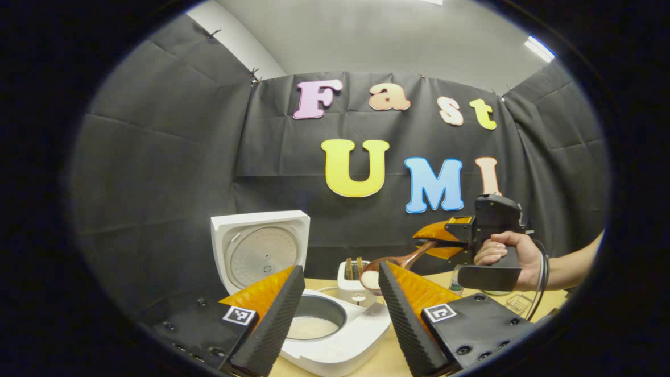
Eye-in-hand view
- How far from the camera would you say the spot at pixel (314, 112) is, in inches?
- around 38.2 in
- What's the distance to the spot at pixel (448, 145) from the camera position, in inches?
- around 34.0 in
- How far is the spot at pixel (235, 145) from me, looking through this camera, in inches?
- around 36.7 in
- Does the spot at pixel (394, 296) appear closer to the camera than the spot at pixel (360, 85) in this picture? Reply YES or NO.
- YES
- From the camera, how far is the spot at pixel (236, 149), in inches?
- around 37.2 in
